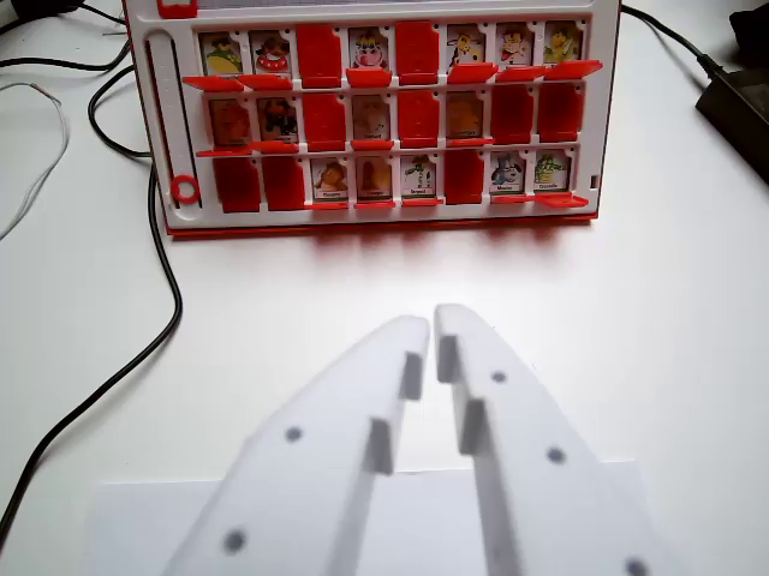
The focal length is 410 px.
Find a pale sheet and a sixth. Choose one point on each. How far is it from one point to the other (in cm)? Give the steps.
Pale sheet: at (131, 527), depth ≈ 21.2 cm
Sixth: at (463, 177), depth ≈ 29.1 cm
Offset across the image ≈ 27.1 cm
Depth offset = 29.1 - 21.2 = 7.9 cm
Straight-line distance = √(offset across the image² + depth offset²) = √(27.1² + 7.9²) = 28.2 cm
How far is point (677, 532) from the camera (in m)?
0.21
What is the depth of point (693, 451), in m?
0.23
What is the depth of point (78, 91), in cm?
39.7
